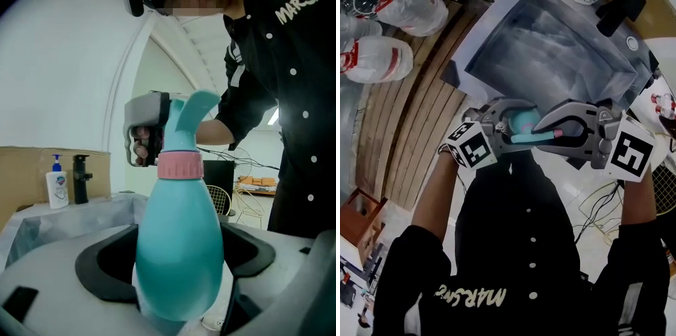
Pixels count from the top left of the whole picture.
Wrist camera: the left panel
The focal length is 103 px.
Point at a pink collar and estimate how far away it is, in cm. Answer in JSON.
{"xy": [180, 166], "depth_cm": 7.8}
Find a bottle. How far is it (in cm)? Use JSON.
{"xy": [179, 226], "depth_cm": 6.9}
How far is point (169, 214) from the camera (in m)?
0.072
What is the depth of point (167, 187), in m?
0.078
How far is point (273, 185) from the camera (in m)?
2.263
